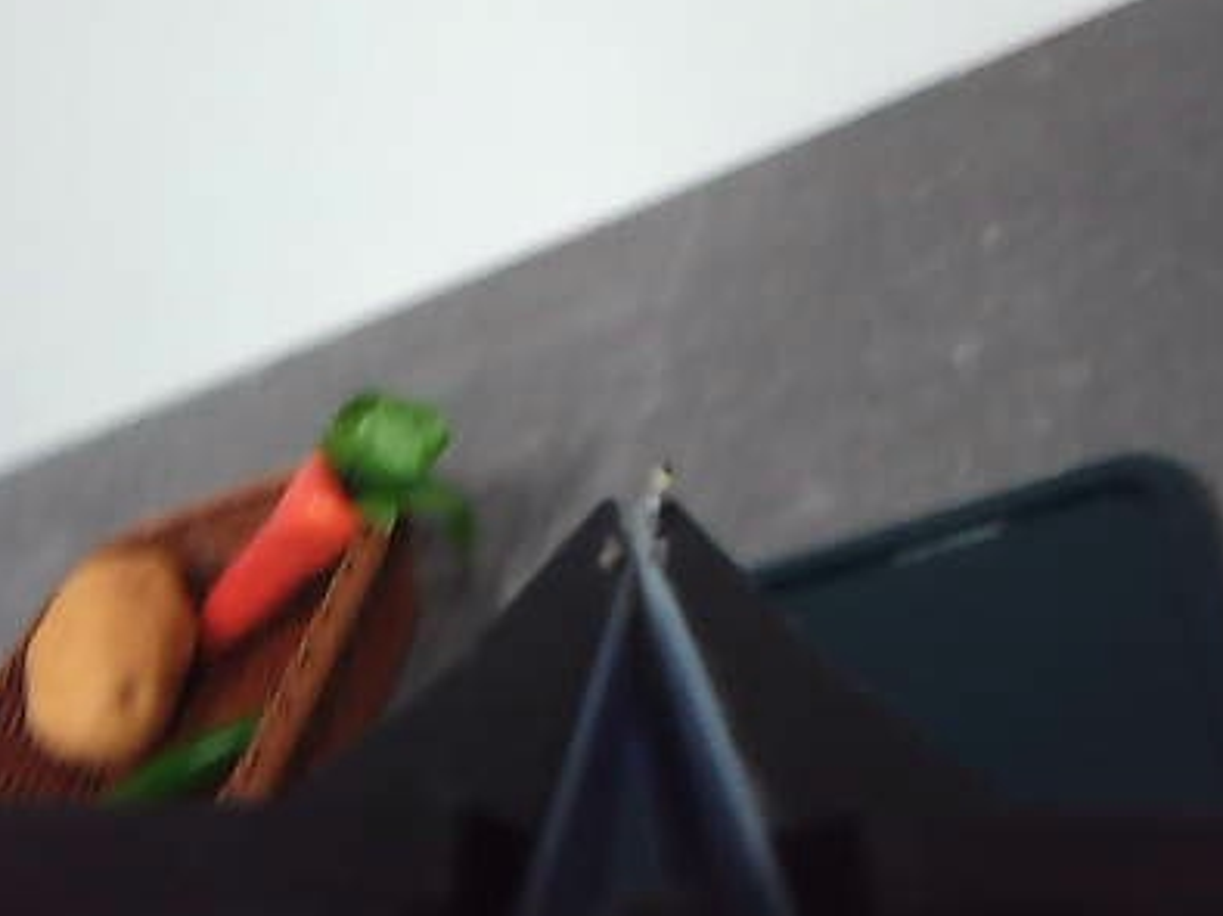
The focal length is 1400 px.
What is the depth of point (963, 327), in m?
0.559
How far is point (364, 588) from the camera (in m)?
0.511
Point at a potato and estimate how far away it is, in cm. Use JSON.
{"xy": [110, 644], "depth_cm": 54.4}
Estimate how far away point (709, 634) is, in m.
0.100
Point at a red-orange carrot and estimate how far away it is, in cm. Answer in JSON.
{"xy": [311, 526], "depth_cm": 54.0}
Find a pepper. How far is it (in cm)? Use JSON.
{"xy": [187, 768], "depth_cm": 52.0}
